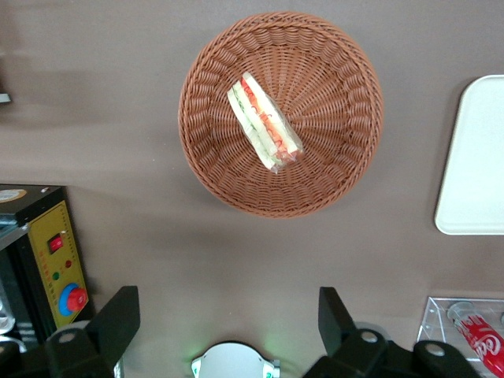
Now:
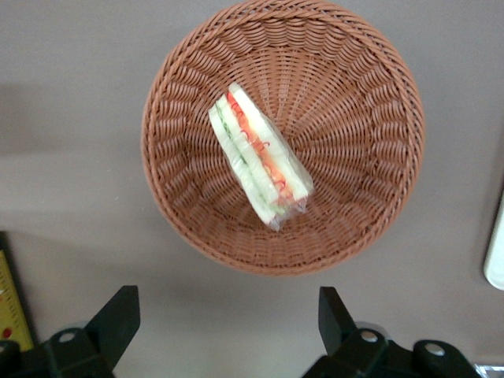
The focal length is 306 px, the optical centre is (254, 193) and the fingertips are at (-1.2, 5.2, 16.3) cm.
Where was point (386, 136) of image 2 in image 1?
[357, 113]
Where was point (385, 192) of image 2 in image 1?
[356, 155]
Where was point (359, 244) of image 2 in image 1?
[337, 193]
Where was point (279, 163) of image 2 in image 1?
[278, 128]
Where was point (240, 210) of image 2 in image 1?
[248, 169]
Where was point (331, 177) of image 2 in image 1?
[318, 144]
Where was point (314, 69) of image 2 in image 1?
[305, 62]
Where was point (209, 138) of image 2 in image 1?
[227, 113]
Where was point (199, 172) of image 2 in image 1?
[218, 139]
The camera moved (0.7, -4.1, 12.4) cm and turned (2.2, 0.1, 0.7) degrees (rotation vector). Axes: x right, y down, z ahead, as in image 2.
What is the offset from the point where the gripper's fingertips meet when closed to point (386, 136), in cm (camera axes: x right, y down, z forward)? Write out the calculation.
Same point in image 1: (357, 113)
Lens distortion: small
Without the rotation = (357, 113) rotated by (-2.2, -0.1, -0.7) degrees = (355, 124)
Shift in x = 355 − 386 = -31 px
Pixels from centre = 355 − 254 = 101 px
Depth = (focal length × move right − pixels from centre × move ahead) ÷ shift = (306 × 0.7 − 101 × 12.4) ÷ (-31) = (214.2 − 1252.4) ÷ (-31) = -1038.2 ÷ (-31) = 33.5 cm
Right of the camera = (x − centre x) × depth ÷ focal length = (386 − 254) × 33.5 ÷ 306 = 14.5 cm
Down from the camera = (y − centre y) × depth ÷ focal length = (136 − 193) × 33.5 ÷ 306 = -6.2 cm
From the fingertips = (right, down, depth) − fingertips = (14.5, -6.2, 33.5) − (-1.2, 5.2, 16.3) = (15.7, -11.4, 17.2) cm
Between the fingers? no
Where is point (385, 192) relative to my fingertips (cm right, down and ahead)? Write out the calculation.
Same point in image 1: (356, 155)
Lens distortion: small
Without the rotation = (356, 155) rotated by (-2.2, -0.1, -0.7) degrees = (355, 166)
Shift in x = 355 − 385 = -30 px
Pixels from centre = 355 − 254 = 101 px
Depth = (focal length × move right − pixels from centre × move ahead) ÷ shift = (306 × 0.7 − 101 × 12.4) ÷ (-30) = (214.2 − 1252.4) ÷ (-30) = -1038.2 ÷ (-30) = 34.6 cm
Right of the camera = (x − centre x) × depth ÷ focal length = (385 − 254) × 34.6 ÷ 306 = 14.8 cm
Down from the camera = (y − centre y) × depth ÷ focal length = (192 − 193) × 34.6 ÷ 306 = -0.1 cm
From the fingertips = (right, down, depth) − fingertips = (14.8, -0.1, 34.6) − (-1.2, 5.2, 16.3) = (16.0, -5.3, 18.3) cm
Between the fingers? no
